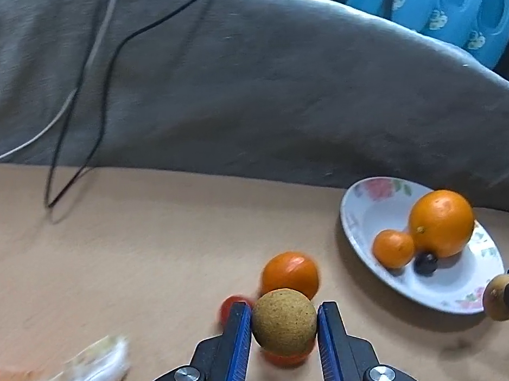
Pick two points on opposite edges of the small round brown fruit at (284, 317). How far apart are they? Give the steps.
Real size ≈ 2.5 cm
Opposite edges: (284, 289), (284, 357)
Size in pixels = 357 - 289 = 68 px
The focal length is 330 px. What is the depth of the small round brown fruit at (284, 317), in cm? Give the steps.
Depth = focal length * real size / size in pixels = 330 * 2.5 / 68 = 12.1 cm
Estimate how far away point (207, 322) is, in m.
0.207
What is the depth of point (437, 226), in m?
0.278
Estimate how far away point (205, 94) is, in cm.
27.3
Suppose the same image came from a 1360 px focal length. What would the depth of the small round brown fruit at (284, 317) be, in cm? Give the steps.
Depth = focal length * real size / size in pixels = 1360 * 2.5 / 68 = 50.0 cm
